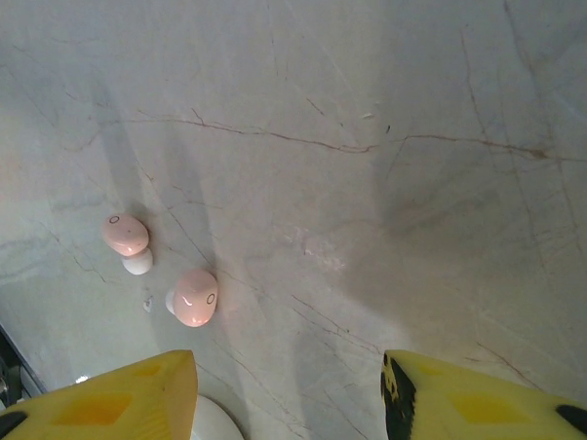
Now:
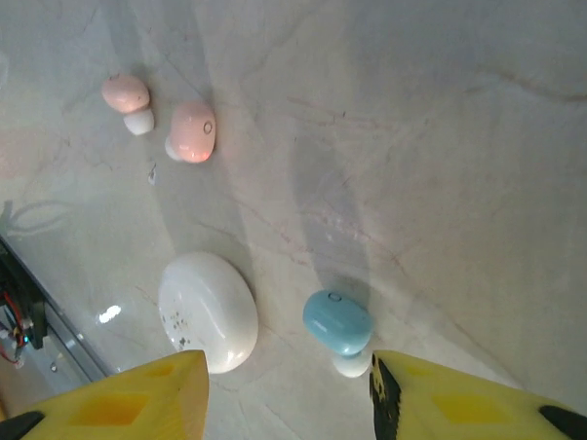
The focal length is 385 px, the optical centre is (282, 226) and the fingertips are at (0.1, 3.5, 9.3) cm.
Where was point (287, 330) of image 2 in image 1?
out of view
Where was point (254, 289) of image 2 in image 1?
[249, 439]
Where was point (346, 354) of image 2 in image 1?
out of view
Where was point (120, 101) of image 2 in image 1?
[121, 245]
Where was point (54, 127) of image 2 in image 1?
[42, 218]
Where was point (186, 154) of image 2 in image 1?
[187, 318]
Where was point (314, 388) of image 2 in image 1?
out of view
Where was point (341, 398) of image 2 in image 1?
out of view
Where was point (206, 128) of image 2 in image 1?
[209, 300]
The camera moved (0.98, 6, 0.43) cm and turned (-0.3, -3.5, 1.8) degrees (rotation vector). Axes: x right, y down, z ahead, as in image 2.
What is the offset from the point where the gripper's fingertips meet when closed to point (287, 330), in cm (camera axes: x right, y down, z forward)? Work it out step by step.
Same point in image 1: out of view, so can't triangulate
Depth by eye ≈ 14.1 cm
Right of the camera = (x - centre x) · depth / focal length = (287 - 282) · 14.1 / 385 = 0.2 cm
Down from the camera = (y - centre y) · depth / focal length = (330 - 226) · 14.1 / 385 = 3.8 cm
From the fingertips = (right, down, depth) - fingertips = (0.2, 3.8, 14.1) - (0.1, 3.5, 9.3) = (0.1, 0.3, 4.8) cm
Between the fingers? no
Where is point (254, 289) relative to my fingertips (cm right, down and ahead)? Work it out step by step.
Same point in image 1: (249, 439)
Lens distortion: small
Corrected for the turn = (249, 439) rotated by (0.3, 3.5, -1.8) degrees = (279, 436)
Shift in y = 436 - 289 = 147 px
Pixels from centre = 436 - 226 = 210 px
Depth = (focal length · move down - pixels from centre · move ahead) / shift = (385 · 6 - 210 · 0.43) / 147 = (2310 - 90.3) / 147 = 2219.7 / 147 = 15.1 cm
Right of the camera = (x - centre x) · depth / focal length = (254 - 282) · 15.1 / 385 = -1.1 cm
Down from the camera = (y - centre y) · depth / focal length = (289 - 226) · 15.1 / 385 = 2.5 cm
From the fingertips = (right, down, depth) - fingertips = (-1.1, 2.5, 15.1) - (0.1, 3.5, 9.3) = (-1.2, -1.0, 5.8) cm
Between the fingers? no
